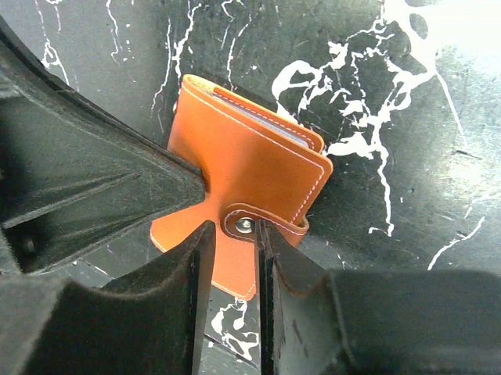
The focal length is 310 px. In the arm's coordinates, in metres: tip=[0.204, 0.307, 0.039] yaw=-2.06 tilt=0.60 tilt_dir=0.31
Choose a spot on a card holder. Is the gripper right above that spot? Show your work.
Card holder: at (264, 168)
Spot straight below the gripper: (235, 223)
Gap right in the picture ≈ 0.013 m
Gap up in the picture ≈ 0.031 m
Picture right, in the arm's axes = (cos(yaw), sin(yaw)) = (cos(-2.06), sin(-2.06)) = (-0.470, -0.883)
Picture up, in the arm's axes = (-sin(yaw), cos(yaw)) = (0.883, -0.470)
Move = gap right × picture right + gap up × picture up = 0.013 × (-0.470, -0.883) + 0.031 × (0.883, -0.470) = (0.021, -0.026) m
Target = tip + move = (0.204, 0.307) + (0.021, -0.026) = (0.225, 0.281) m
Length of the move = √(0.021² + (-0.026)²) = 0.033 m
Lined up (within 0.02 m)? 0.033 ≥ 0.02, so no
